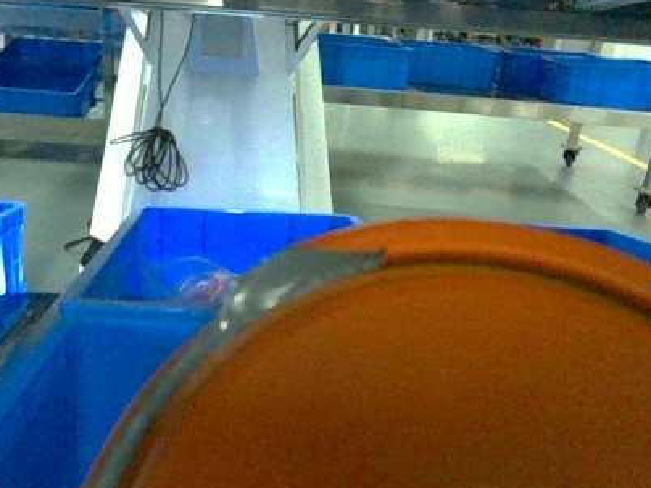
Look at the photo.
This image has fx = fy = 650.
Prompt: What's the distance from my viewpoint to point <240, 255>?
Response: ~39.5 inches

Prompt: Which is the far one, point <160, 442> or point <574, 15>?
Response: point <574, 15>

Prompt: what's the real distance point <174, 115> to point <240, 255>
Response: ~17.1 inches

